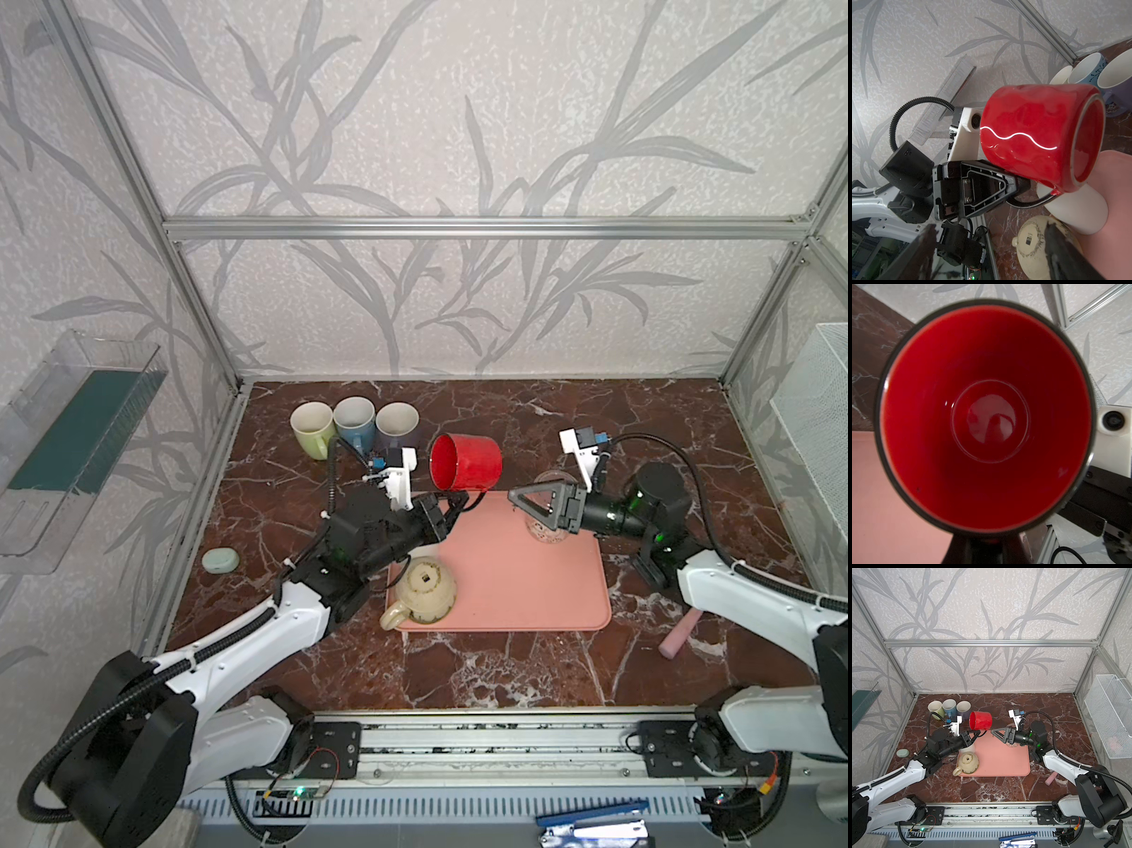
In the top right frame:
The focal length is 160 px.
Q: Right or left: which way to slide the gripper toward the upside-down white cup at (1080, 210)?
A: right
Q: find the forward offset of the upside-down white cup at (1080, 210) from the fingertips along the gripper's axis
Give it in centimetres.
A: around 11.9 cm
